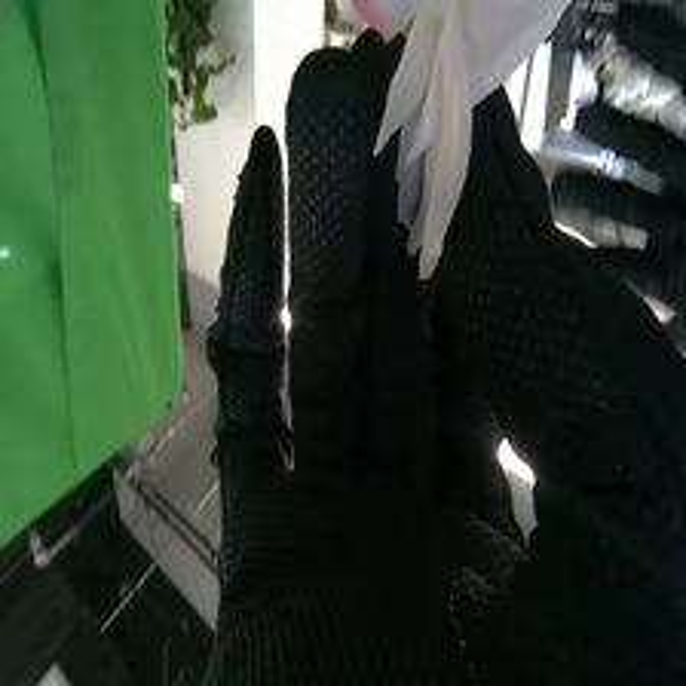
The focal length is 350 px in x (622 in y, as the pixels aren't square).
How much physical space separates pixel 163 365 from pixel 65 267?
0.386m

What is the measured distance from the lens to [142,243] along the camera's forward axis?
3.806 feet

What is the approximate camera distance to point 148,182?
1135mm

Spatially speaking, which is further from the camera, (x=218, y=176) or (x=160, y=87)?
(x=218, y=176)

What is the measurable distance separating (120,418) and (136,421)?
0.186 feet

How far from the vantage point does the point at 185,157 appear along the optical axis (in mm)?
2909

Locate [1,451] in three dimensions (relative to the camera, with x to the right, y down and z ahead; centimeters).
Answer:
(-99.0, 18.0, 98.8)

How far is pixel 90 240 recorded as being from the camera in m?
1.036

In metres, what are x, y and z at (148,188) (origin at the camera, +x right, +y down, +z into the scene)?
(-0.656, -0.284, 1.140)

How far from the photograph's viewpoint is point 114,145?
1033mm

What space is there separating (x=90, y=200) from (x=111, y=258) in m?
0.120

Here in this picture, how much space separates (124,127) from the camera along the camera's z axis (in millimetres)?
1045

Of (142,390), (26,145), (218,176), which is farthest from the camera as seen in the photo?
(218,176)

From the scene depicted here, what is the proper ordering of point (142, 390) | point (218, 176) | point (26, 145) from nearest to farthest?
point (26, 145)
point (142, 390)
point (218, 176)

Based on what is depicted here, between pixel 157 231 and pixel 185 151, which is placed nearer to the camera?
pixel 157 231

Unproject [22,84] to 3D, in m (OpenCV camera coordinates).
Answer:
(-0.797, -0.356, 0.849)

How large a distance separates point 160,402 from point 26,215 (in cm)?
55.9

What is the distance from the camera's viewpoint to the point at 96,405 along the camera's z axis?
1165 millimetres

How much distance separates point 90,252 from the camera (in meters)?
1.043

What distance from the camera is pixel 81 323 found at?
3.515 feet

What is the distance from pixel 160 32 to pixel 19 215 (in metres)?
0.490

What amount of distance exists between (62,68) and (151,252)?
379mm
